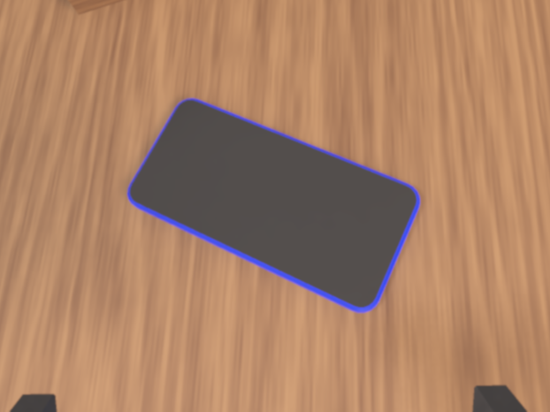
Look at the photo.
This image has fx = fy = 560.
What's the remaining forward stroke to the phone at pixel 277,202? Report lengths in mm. Moving straight along its axis, the tool tip reaches the level of the phone at pixel 277,202 after 200 mm.
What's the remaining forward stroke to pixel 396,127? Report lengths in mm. Moving straight along its axis, the tool tip reaches the level of pixel 396,127 after 223 mm.
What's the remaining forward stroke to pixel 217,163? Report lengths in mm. Moving straight along its axis, the tool tip reaches the level of pixel 217,163 after 219 mm.
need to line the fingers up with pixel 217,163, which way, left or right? The side of the gripper that pixel 217,163 is on is the left.
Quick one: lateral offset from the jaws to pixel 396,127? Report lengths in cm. Measured left/right from the fingertips, pixel 396,127 sits 8.0 cm right.
